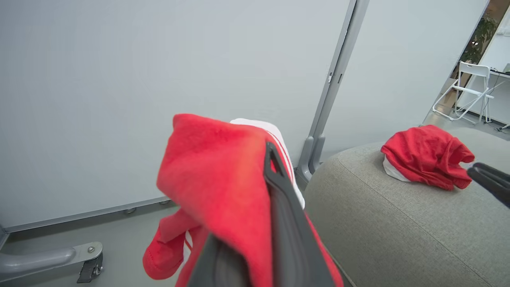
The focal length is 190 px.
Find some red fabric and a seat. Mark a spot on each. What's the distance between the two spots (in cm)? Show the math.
Red fabric: pixel (424, 152), depth ≈ 38.9 cm
Seat: pixel (470, 67), depth ≈ 225.1 cm
Offset in the image plane ≈ 249.2 cm
Depth offset = 225.1 − 38.9 = 186.2 cm
Straight-line distance = √(offset in the image plane² + depth offset²) = √(249.2² + 186.2²) = 311.1 cm
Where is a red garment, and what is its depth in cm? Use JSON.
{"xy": [218, 166], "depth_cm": 8.0}
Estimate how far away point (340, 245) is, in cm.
45.6
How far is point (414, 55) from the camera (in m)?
0.848
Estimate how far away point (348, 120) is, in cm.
86.7
